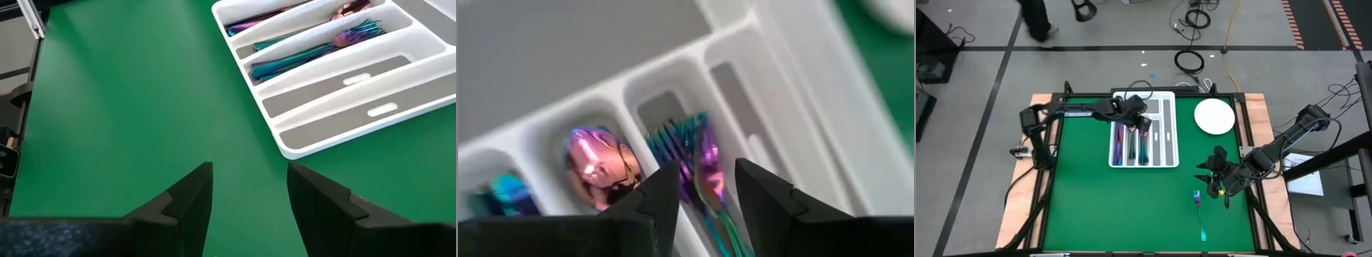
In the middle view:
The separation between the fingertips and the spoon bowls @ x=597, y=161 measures 2.9 in.
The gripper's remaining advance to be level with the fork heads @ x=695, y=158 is 1.9 in.
